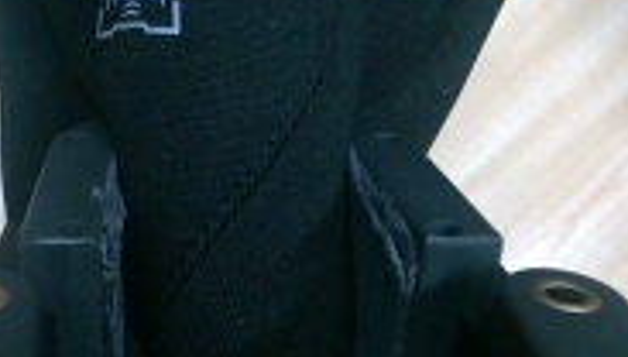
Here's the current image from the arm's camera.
Distance of the glove seen at (238, 42) from camera < 2.4 inches?
=> nope
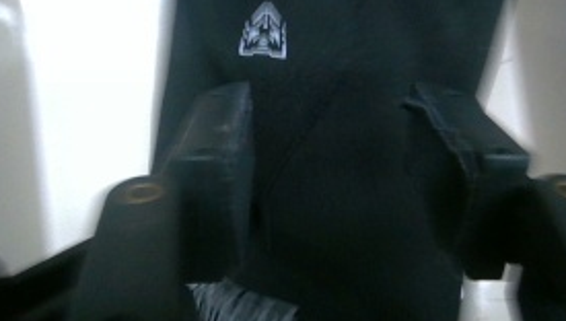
Distance of point (122, 196) from camera < 2 inches?
=> nope
